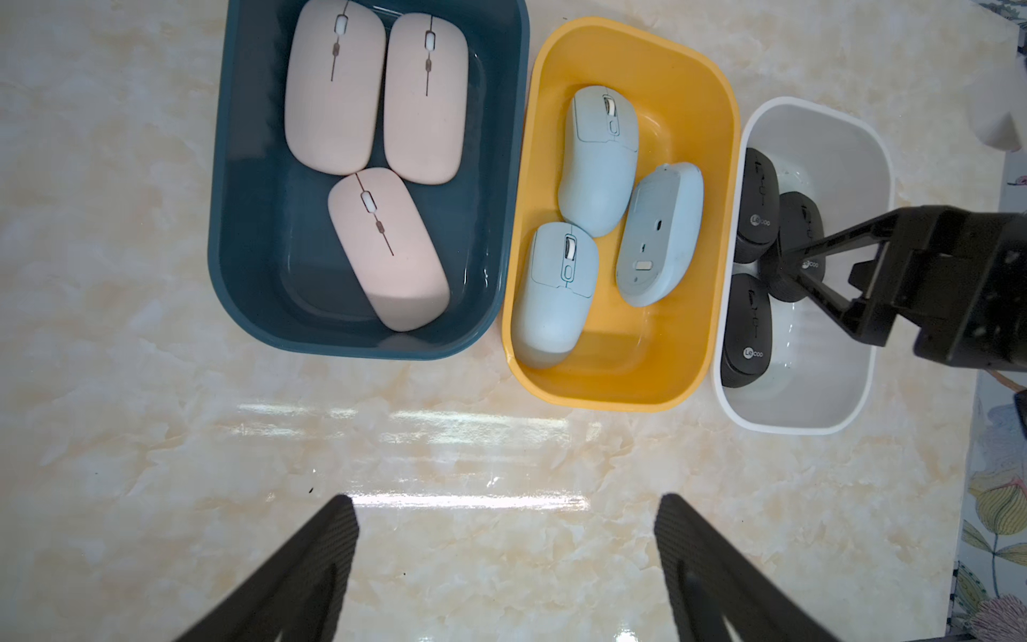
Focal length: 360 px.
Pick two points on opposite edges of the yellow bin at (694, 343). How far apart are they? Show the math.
True size ≈ 24.5 cm
Edges: (597, 409), (647, 33)
Apparent size = √((647 − 597)² + (409 − 33)²) = 379 px
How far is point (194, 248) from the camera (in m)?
0.245
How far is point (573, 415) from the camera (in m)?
0.315
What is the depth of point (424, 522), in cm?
28.8
